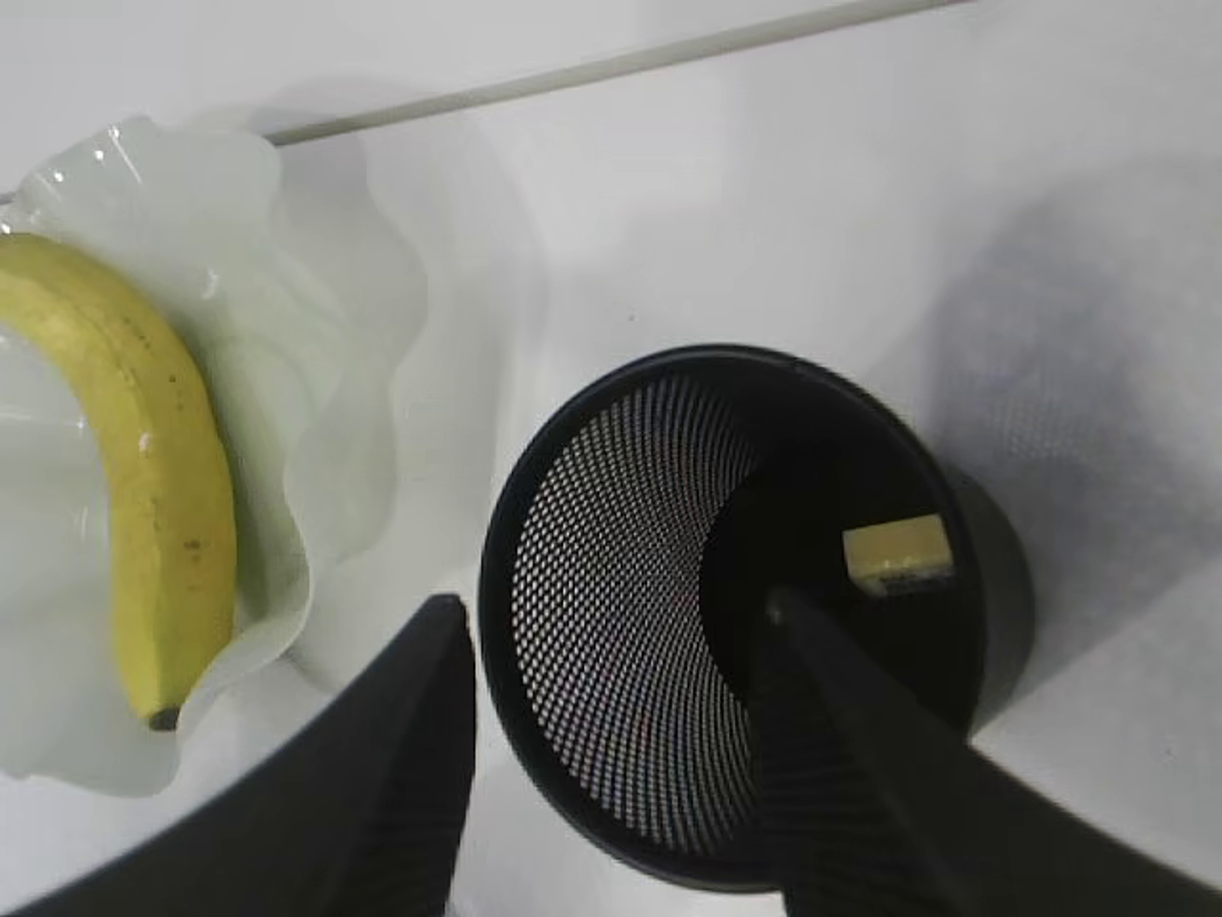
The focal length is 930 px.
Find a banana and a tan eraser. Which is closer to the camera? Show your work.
Banana: at (128, 371), depth ~ 33.0 cm
Tan eraser: at (892, 558), depth ~ 20.5 cm
Depths: 20.5 < 33.0
Closer to the camera: tan eraser
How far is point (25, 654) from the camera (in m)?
0.33
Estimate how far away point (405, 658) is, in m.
0.10
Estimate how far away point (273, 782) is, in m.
0.08
